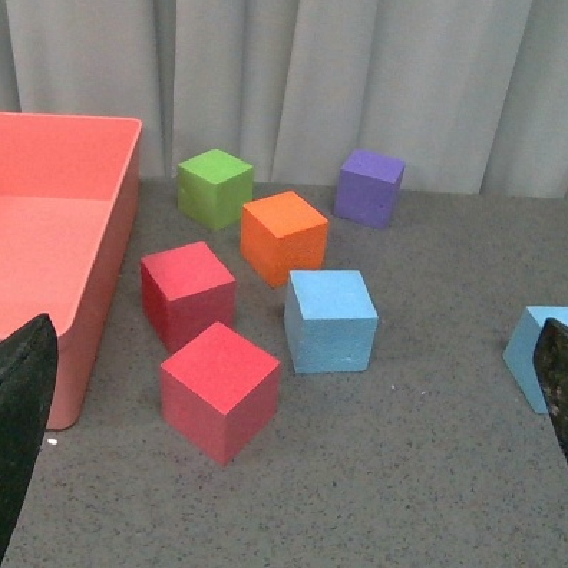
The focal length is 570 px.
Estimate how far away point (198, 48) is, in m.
0.62
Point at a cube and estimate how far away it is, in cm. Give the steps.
Location: (218, 385)
Edges: (182, 433), (255, 344)
Size in pixels = √((255 − 182)² + (433 − 344)²) = 115 px
True size ≈ 8.0 cm
Distance from the camera = focal length × true size / size in pixels = 570 × 8.0 / 115 = 39.7 cm
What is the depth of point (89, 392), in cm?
43.6
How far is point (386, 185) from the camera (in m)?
0.62
